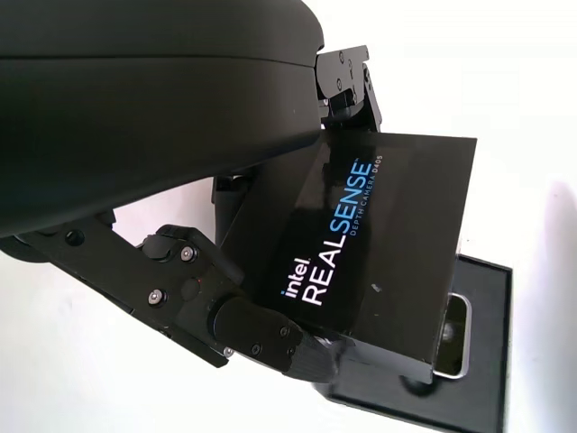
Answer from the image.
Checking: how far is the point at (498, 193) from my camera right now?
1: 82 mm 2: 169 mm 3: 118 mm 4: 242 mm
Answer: 4: 242 mm
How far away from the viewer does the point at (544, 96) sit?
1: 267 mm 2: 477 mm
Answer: 1: 267 mm
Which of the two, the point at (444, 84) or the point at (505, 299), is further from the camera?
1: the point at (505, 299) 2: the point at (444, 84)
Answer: 2: the point at (444, 84)
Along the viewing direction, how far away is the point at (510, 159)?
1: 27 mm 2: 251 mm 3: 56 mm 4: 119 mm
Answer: 2: 251 mm
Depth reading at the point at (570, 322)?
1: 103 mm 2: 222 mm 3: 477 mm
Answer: 2: 222 mm
